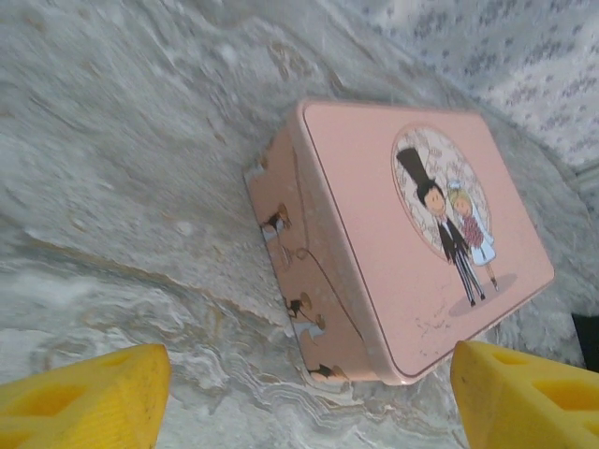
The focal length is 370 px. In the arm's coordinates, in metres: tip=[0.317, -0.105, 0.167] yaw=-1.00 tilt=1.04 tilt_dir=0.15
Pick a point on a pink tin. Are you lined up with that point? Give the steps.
Pink tin: at (421, 234)
Where the gripper would land if lowered straight down: (158, 386)
Gap right in the image ≈ 0.133 m
Gap up in the image ≈ 0.095 m
Image right, in the arm's axes = (cos(yaw), sin(yaw)) = (cos(-1.00), sin(-1.00)) = (0.540, -0.841)
Image up, in the arm's axes = (-sin(yaw), cos(yaw)) = (0.841, 0.540)
Move = gap right × image right + gap up × image up = 0.133 × (0.540, -0.841) + 0.095 × (0.841, 0.540) = (0.152, -0.061) m
New position = tip + move = (0.317, -0.105) + (0.152, -0.061) = (0.469, -0.166) m
Distance to move = √(0.152² + (-0.061)²) = 0.164 m
Lined up (within 0.02 m)? 0.164 ≥ 0.02, so no
